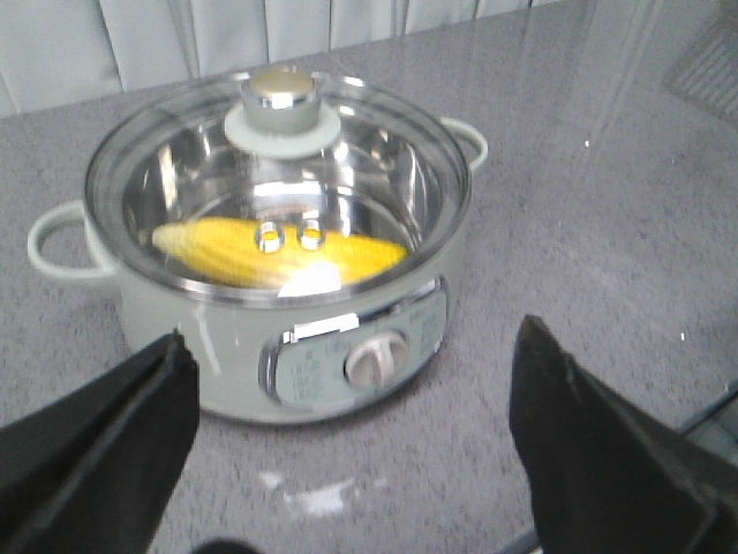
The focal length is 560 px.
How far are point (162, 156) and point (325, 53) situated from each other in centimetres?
46.4

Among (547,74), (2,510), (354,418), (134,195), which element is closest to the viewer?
(2,510)

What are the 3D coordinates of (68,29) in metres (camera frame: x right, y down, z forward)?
(-0.324, -0.238, 0.612)

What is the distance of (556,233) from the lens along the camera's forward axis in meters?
0.528

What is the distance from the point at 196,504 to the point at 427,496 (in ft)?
0.452

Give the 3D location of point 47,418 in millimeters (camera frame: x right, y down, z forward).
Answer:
(-43, 22, 76)

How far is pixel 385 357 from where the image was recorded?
307 millimetres

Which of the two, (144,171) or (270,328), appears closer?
(270,328)

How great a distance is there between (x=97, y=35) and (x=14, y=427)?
2.189 feet

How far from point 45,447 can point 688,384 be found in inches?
17.42

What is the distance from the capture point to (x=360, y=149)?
438 millimetres

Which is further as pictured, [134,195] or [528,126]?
[528,126]

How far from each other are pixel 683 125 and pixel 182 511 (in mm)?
667

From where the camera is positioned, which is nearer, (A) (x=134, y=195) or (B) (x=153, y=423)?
(B) (x=153, y=423)

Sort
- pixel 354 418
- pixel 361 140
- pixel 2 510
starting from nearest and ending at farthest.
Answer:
pixel 2 510, pixel 354 418, pixel 361 140

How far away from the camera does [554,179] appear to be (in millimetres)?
591

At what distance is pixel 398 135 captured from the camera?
1.353 feet

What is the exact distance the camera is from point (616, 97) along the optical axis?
2.383 feet

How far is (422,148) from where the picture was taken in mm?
396

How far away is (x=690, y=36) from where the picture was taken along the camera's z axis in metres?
0.879

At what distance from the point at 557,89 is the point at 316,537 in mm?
618

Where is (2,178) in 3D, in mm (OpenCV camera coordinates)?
(-360, -72, 559)

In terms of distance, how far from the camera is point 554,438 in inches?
3.80
